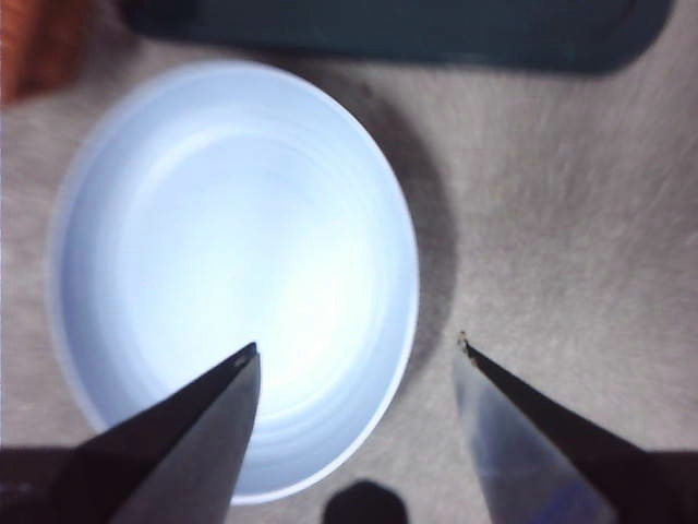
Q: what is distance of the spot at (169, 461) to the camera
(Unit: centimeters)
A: 7.9 centimeters
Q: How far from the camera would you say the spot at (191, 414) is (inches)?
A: 3.6 inches
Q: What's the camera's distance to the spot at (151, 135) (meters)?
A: 0.251 meters
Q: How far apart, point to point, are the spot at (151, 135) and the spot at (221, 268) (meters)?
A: 0.076 meters
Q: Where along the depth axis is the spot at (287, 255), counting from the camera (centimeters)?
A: 23.9 centimeters
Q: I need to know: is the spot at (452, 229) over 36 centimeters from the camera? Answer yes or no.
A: no
